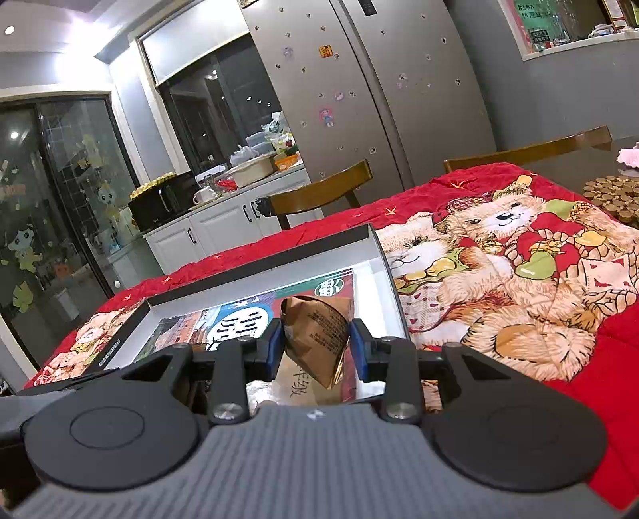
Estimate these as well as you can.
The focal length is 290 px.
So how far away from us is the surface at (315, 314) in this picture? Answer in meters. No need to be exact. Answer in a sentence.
From the viewpoint of this photo, the surface at (315, 314) is 0.13 meters away.
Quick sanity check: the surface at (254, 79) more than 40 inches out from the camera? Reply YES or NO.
YES
